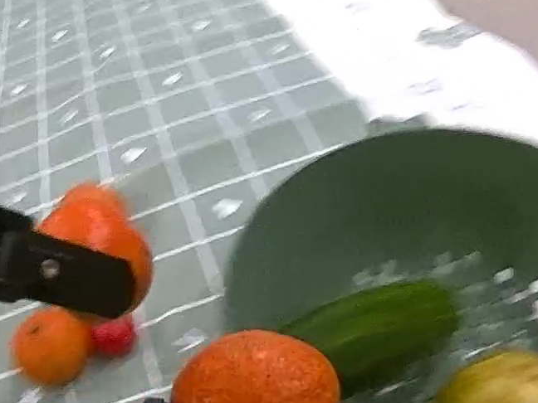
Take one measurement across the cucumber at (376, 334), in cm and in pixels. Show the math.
True size ≈ 4.1 cm
Opposite edges: (356, 292), (398, 377)
Apparent size = √((398 - 356)² + (377 - 292)²) = 95 px
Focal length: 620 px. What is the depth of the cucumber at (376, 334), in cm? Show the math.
Distance from the camera = focal length · true size / apparent size = 620 · 4.1 / 95 = 26.8 cm
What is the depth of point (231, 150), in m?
0.446
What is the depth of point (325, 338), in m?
0.250
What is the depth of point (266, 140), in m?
0.447
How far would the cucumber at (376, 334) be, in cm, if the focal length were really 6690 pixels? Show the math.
Distance from the camera = focal length · true size / apparent size = 6690 · 4.1 / 95 = 288.7 cm
